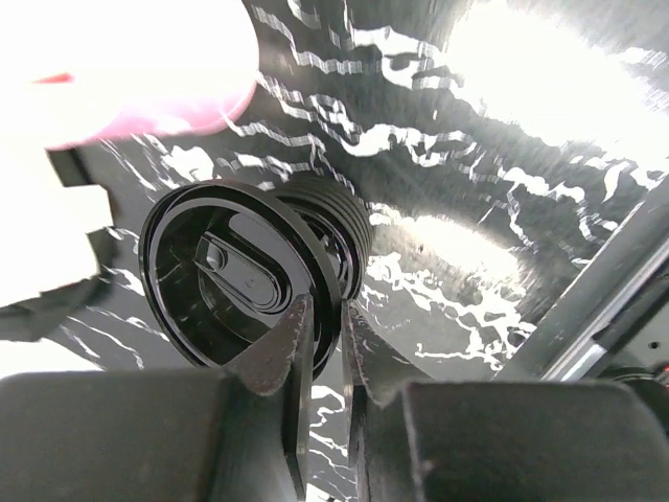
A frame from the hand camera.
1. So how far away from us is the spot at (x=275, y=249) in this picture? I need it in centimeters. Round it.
15 cm
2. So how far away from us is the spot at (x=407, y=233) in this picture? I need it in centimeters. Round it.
30 cm
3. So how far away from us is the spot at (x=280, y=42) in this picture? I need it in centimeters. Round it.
27 cm
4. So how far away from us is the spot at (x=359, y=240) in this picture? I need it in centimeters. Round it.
25 cm
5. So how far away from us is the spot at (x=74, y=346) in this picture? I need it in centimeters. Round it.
40 cm
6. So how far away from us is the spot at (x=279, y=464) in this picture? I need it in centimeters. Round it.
7 cm
